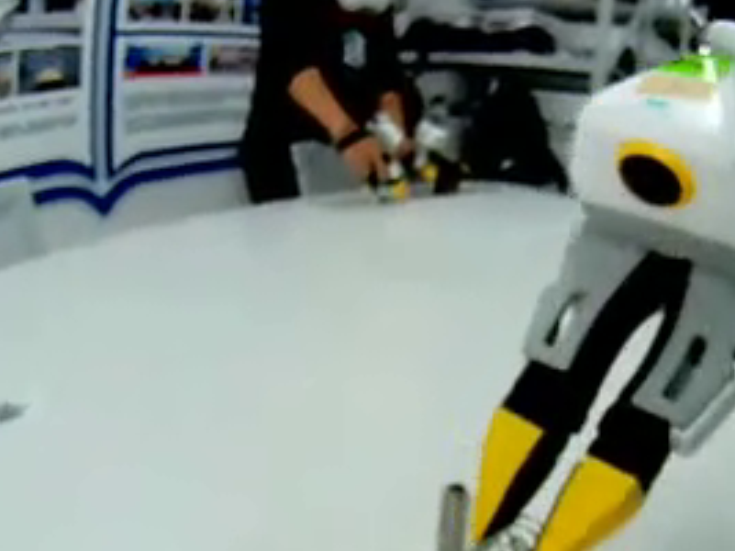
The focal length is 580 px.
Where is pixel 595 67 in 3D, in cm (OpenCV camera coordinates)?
(84.6, -84.6, 206.2)

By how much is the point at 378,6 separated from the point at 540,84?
1.312 meters

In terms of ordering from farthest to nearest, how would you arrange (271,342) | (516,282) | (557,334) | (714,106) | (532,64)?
(532,64)
(516,282)
(271,342)
(557,334)
(714,106)

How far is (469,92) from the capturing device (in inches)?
125.95

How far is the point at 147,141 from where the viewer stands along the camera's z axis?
2290 mm

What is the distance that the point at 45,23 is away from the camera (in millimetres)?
1800

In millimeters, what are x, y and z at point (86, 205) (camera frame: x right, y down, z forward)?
(-1128, -319, 2149)

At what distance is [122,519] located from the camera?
329mm

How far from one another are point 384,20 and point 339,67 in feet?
0.694

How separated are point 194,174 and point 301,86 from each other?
1.295m

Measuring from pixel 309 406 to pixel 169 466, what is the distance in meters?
0.130

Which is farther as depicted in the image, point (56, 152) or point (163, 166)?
point (163, 166)

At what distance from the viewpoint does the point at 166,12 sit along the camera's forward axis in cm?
217.4

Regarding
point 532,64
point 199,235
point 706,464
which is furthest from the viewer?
point 532,64

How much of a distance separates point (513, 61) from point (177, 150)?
56.72 inches

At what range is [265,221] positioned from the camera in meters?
1.211

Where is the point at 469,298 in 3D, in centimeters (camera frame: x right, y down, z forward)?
(13.0, 2.9, 74.1)

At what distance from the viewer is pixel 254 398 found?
485 mm

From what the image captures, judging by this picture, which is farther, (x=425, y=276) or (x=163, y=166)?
(x=163, y=166)

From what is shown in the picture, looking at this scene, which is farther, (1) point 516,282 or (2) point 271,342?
(1) point 516,282

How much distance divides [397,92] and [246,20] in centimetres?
132.0

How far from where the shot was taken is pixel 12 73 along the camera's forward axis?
1.759 m

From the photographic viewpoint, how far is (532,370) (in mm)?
200
